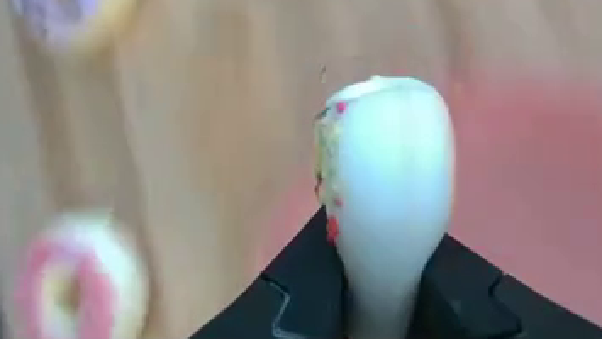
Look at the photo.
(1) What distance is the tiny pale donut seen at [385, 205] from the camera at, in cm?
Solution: 8.7 centimeters from the camera.
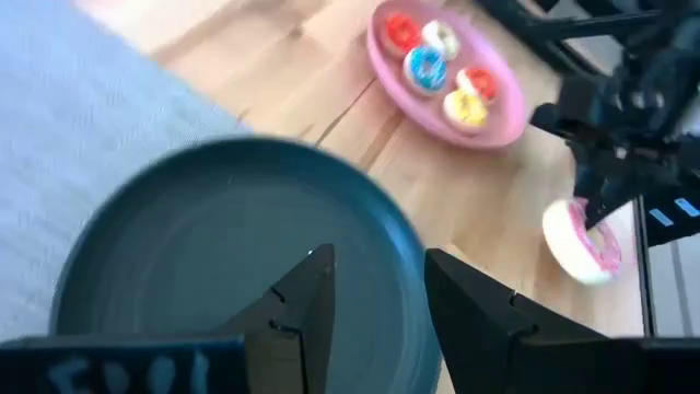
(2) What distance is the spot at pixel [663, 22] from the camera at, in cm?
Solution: 28.4 centimeters from the camera.
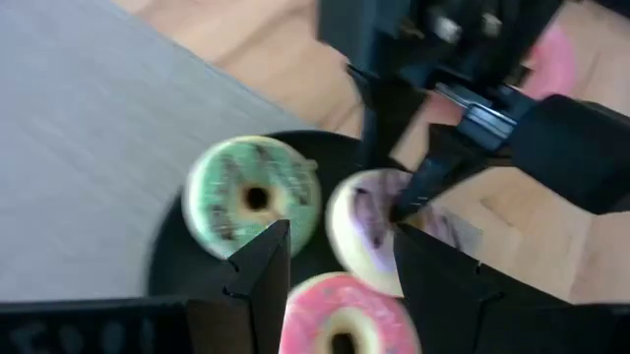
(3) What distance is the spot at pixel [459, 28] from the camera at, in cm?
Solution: 11.3 centimeters from the camera.
